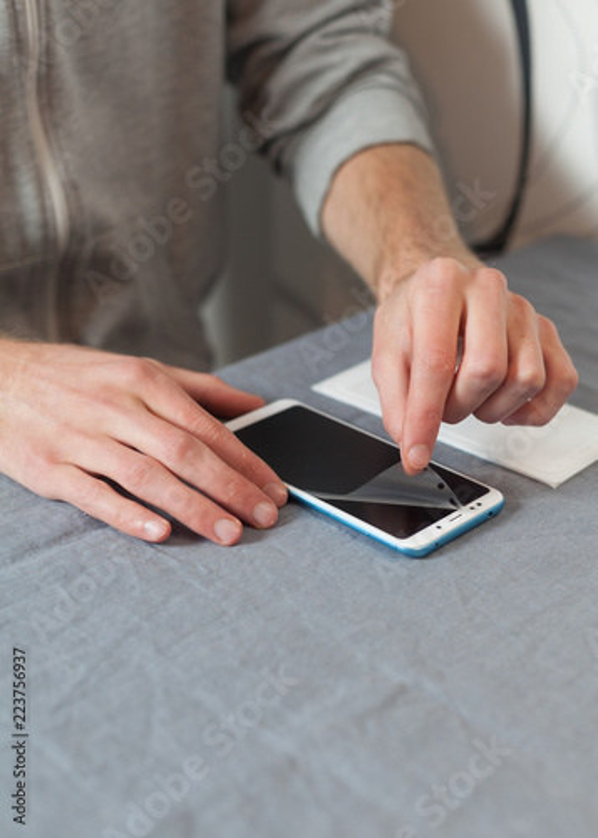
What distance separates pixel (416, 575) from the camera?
Around 569 millimeters
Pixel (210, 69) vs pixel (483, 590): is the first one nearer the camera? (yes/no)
No
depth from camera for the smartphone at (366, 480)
Around 621 millimeters
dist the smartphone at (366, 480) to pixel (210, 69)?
Around 402 millimeters
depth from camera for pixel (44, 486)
Around 615 millimeters
